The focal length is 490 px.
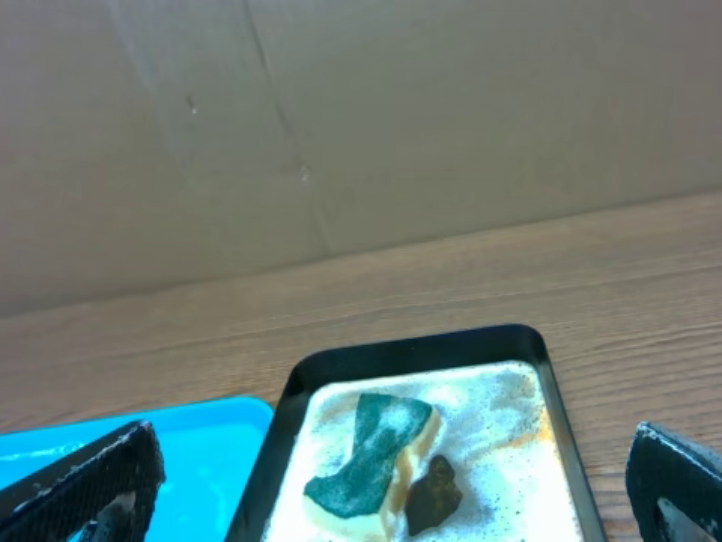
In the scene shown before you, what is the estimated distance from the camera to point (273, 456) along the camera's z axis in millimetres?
329

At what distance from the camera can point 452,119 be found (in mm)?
554

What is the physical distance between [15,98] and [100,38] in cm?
14.7

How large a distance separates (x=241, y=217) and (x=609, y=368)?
18.82 inches

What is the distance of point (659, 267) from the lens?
43.8 centimetres

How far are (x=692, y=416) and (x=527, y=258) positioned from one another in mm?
257

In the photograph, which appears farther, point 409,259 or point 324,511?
point 409,259

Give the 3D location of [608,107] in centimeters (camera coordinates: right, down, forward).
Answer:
(27.5, -18.1, 52.3)

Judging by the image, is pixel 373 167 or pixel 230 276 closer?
pixel 373 167

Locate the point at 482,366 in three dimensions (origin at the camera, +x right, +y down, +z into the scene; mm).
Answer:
(92, 72, 363)

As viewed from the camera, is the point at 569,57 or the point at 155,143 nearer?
the point at 569,57

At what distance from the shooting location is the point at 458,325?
1.452 feet

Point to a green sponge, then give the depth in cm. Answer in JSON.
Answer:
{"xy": [372, 443], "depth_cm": 29.4}

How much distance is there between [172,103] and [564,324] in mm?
499

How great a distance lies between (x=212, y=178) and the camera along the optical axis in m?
0.629

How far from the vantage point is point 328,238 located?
65.0 cm

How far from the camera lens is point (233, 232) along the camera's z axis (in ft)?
2.182

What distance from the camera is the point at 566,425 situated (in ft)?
0.951
